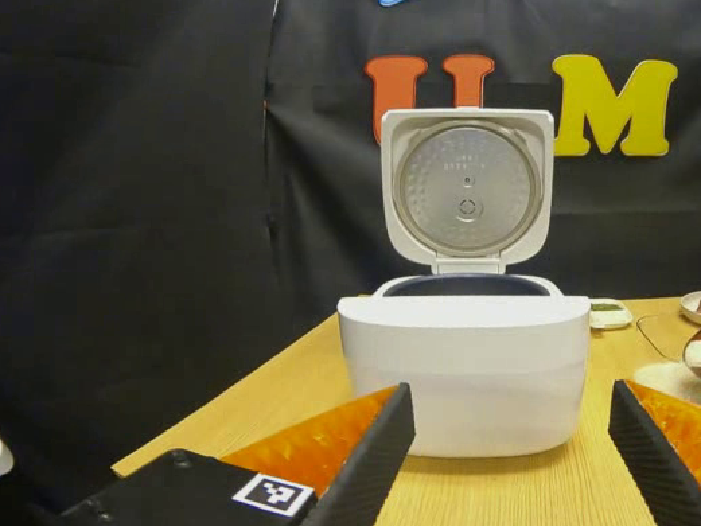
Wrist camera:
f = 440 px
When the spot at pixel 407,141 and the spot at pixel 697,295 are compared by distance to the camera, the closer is the spot at pixel 407,141.
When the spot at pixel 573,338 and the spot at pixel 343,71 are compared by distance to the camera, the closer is the spot at pixel 573,338.
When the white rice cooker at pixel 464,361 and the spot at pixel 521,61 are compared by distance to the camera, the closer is the white rice cooker at pixel 464,361.
